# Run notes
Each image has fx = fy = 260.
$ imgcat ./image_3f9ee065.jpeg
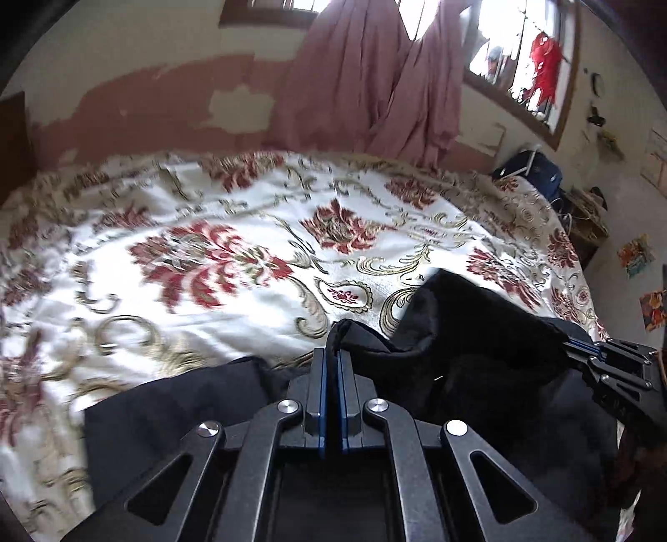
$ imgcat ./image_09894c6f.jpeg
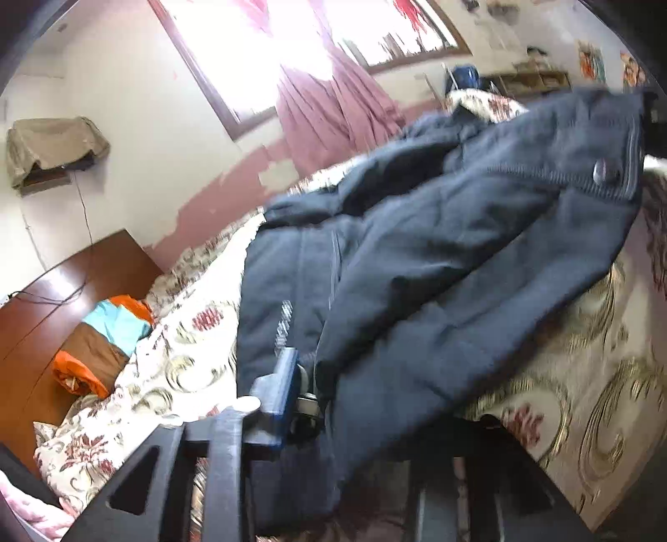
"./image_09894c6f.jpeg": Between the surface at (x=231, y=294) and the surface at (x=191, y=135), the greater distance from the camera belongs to the surface at (x=191, y=135).
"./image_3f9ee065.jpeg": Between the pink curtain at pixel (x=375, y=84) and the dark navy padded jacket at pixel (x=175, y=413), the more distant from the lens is the pink curtain.
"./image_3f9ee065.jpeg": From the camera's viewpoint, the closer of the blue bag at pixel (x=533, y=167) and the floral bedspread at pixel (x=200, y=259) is the floral bedspread.
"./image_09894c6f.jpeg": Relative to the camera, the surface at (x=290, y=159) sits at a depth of 1.29 metres.
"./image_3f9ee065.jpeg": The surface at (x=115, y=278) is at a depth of 0.20 metres.
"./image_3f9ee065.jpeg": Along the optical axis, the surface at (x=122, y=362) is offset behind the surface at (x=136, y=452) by 0.06 metres.
